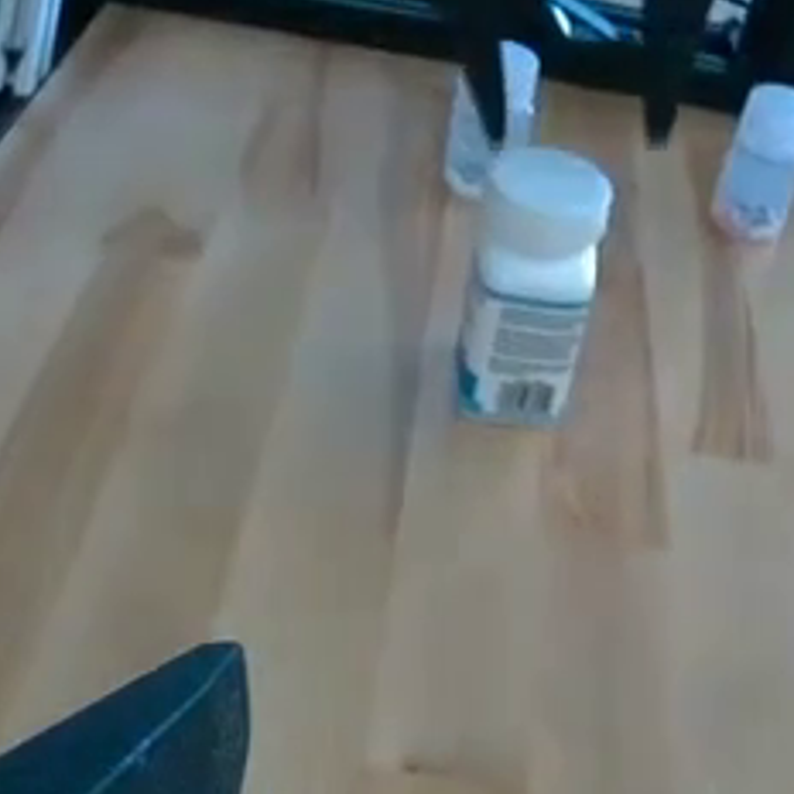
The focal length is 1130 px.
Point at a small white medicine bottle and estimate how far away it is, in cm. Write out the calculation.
Pixel: (775, 131)
Endpoints: (739, 238), (792, 86)
Size in the image = √((792 − 739)² + (238 − 86)²) = 161 px
Actual size ≈ 6.6 cm
Distance from the camera = focal length × actual size / size in the image = 1130 × 6.6 / 161 = 46.3 cm
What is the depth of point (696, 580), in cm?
35.0
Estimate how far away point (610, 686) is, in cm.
31.6
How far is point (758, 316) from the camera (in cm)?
46.2
